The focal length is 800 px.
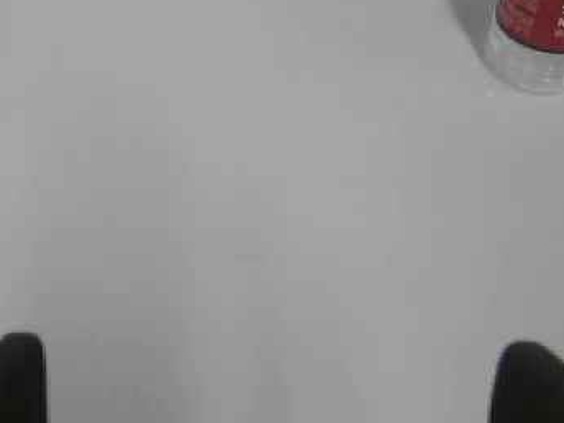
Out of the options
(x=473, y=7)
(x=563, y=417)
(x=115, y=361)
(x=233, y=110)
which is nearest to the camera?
(x=563, y=417)

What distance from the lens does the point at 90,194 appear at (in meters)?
0.428

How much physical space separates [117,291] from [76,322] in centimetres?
2.4

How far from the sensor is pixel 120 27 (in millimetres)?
507

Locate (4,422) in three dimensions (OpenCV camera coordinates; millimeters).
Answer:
(-35, 26, 102)

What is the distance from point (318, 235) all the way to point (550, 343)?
0.118 m

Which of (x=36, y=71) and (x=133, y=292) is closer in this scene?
(x=133, y=292)

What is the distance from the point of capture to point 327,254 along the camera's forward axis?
15.84 inches

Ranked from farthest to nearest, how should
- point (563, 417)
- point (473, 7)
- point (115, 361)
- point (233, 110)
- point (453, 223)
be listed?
point (473, 7) > point (233, 110) > point (453, 223) > point (115, 361) > point (563, 417)

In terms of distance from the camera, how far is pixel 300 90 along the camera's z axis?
0.471 m

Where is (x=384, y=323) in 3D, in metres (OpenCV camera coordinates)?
(0.047, 0.052, 0.379)

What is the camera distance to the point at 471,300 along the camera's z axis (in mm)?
385

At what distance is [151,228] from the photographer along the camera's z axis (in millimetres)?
414

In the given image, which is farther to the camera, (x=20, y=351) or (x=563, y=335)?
(x=563, y=335)

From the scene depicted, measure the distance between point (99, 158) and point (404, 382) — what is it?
0.203 meters

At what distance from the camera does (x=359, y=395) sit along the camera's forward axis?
1.177 ft

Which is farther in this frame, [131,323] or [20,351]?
[131,323]

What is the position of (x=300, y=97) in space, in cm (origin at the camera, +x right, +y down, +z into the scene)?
(1.1, -6.7, 46.7)

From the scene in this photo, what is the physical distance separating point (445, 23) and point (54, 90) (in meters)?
0.243

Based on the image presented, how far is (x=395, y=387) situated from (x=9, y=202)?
22.0cm

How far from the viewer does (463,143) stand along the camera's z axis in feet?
1.454

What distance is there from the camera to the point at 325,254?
402mm

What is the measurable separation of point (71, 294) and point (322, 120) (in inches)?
6.61
